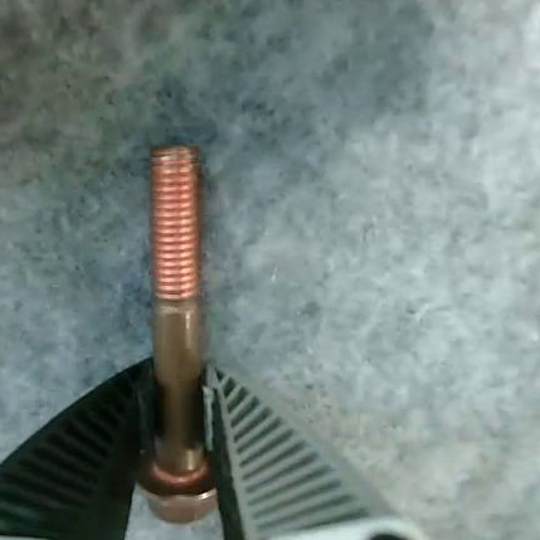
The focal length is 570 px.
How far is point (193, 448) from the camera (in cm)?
12.2
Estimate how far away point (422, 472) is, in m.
0.134
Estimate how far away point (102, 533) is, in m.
0.087
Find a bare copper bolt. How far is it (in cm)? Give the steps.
Position in the image: (175, 476)
Edge pixels: (161, 148), (179, 521)
Size in pixels = √((179 - 161)² + (521 - 148)²) = 373 px
True size ≈ 7.8 cm
Depth = focal length × true size / size in pixels = 570 × 7.8 / 373 = 11.9 cm
